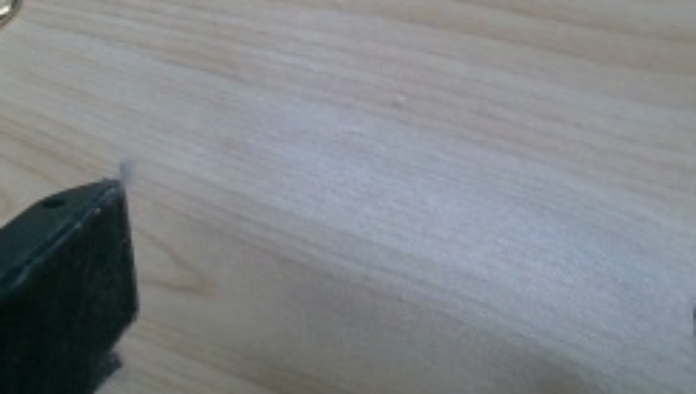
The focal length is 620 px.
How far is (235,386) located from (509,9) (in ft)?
0.37

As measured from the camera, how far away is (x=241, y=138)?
0.14m

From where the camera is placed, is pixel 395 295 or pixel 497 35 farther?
pixel 497 35

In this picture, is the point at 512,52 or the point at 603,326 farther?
the point at 512,52

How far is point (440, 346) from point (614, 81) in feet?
0.26

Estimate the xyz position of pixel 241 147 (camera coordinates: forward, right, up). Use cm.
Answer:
(14.4, -2.5, 1.2)

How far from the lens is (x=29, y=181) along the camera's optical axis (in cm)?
14.1

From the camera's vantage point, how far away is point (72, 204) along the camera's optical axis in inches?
3.33

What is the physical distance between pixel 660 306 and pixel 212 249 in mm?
94

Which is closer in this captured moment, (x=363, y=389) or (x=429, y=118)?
(x=363, y=389)

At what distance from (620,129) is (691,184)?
2.0 cm

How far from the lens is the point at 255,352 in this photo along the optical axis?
0.407 ft

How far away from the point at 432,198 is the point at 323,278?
0.097 feet

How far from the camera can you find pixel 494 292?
0.420 feet

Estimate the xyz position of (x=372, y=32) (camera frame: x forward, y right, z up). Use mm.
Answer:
(156, 6, 42)

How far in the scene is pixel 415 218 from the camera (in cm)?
13.5

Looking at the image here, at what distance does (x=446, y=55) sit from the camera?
0.502 feet

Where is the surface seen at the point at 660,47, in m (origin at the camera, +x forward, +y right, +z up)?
(0.153, 0.079, 0.038)

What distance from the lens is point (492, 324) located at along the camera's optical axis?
0.411 ft

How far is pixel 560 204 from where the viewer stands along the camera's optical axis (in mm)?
136

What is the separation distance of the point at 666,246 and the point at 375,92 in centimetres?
7.3
